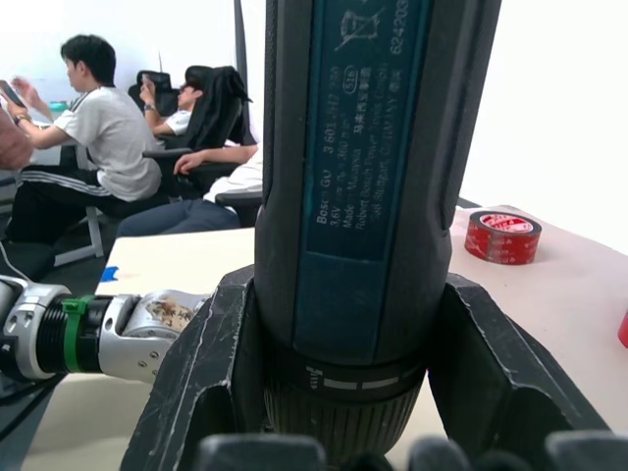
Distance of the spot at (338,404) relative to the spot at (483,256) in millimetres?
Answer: roughly 565 millimeters
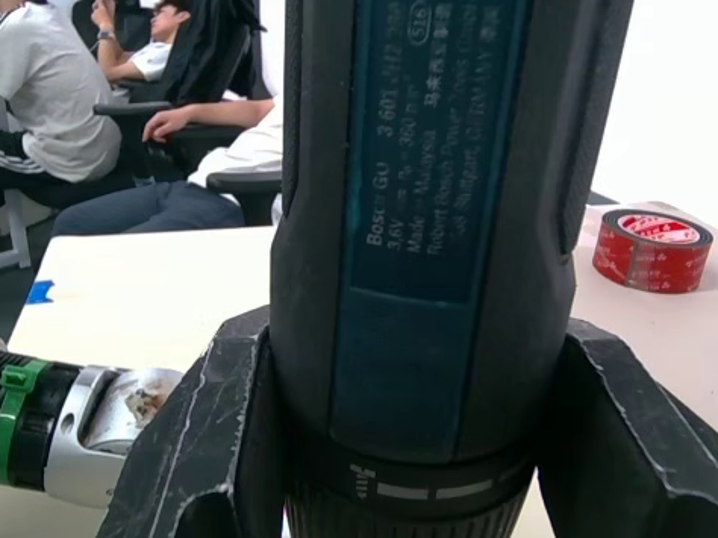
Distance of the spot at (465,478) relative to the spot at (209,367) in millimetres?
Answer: roughly 33 millimeters
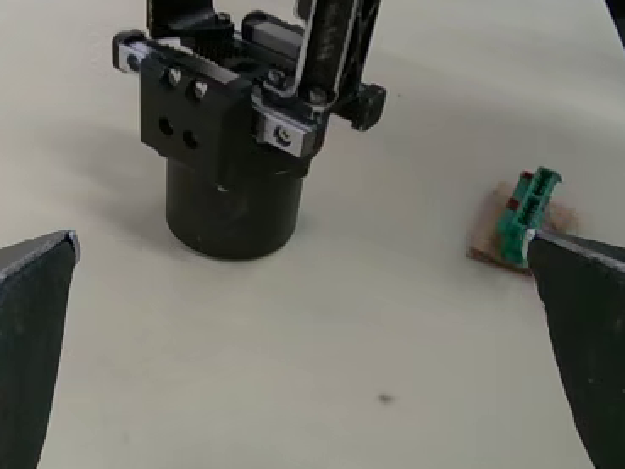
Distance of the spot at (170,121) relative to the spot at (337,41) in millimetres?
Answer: roughly 52 millimeters
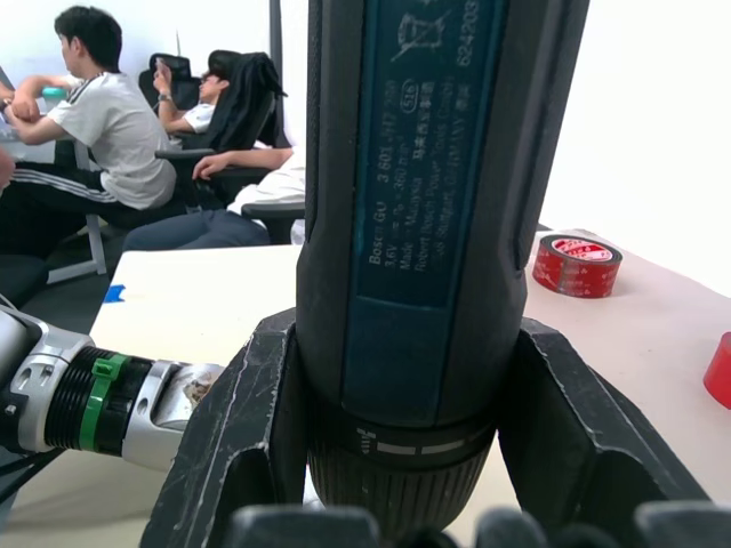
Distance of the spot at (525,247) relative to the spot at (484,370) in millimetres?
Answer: roughly 19 millimeters
